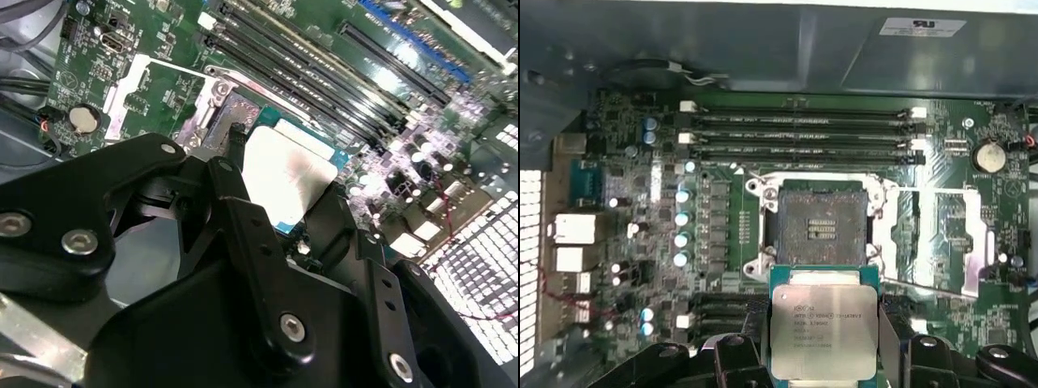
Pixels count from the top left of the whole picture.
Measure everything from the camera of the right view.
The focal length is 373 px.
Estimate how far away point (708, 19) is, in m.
0.143
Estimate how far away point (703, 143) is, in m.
0.246
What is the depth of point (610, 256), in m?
0.244
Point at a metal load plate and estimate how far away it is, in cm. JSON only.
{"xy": [944, 233], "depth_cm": 25.3}
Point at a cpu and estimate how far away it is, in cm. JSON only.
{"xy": [824, 326], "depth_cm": 14.9}
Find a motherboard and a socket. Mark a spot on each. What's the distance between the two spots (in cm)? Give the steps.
Motherboard: pixel (953, 181), depth ≈ 25.4 cm
Socket: pixel (817, 224), depth ≈ 24.8 cm
Offset in the image plane ≈ 9.8 cm
Depth offset = 25.4 - 24.8 = 0.6 cm
Distance = √(offset in the image plane² + depth offset²) = √(9.8² + 0.6²) = 9.8 cm
